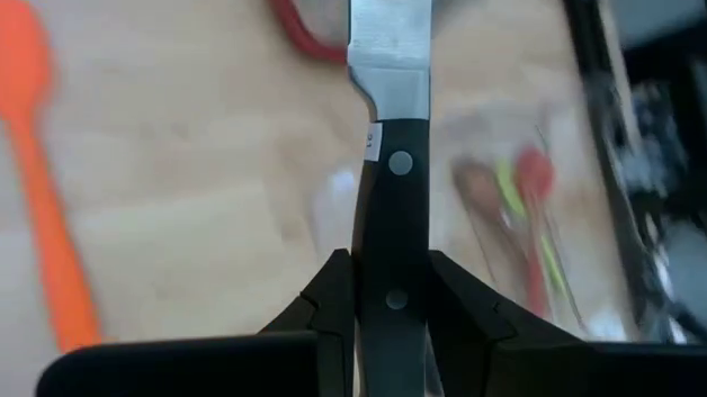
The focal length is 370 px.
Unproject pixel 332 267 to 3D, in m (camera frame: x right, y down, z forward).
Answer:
(-0.005, 0.017, 0.091)

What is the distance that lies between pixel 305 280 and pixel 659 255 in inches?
24.00

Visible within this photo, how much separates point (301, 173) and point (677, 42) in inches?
35.50

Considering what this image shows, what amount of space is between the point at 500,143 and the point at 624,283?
35.3cm

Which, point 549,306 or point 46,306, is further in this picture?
point 549,306

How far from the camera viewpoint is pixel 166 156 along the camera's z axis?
228 mm

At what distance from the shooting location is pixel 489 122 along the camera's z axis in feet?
1.361

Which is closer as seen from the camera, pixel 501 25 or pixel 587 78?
pixel 501 25

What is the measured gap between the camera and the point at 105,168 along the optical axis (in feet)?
0.690

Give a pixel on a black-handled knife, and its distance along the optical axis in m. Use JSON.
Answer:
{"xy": [392, 163], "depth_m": 0.087}

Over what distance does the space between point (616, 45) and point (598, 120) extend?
175mm

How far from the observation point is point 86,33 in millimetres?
212

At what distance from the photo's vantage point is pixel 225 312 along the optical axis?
23.8 cm

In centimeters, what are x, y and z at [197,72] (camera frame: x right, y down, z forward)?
(-10.5, -8.5, 24.5)

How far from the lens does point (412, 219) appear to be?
0.089 m

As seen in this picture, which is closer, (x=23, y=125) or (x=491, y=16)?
(x=23, y=125)

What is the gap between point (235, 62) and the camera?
26.0 centimetres

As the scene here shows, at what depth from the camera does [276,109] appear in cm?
27.3
